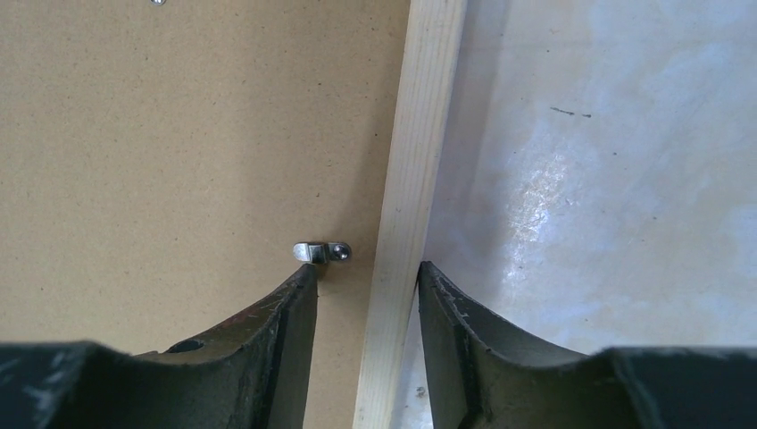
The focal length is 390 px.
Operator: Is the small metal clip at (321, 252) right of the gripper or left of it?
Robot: Left
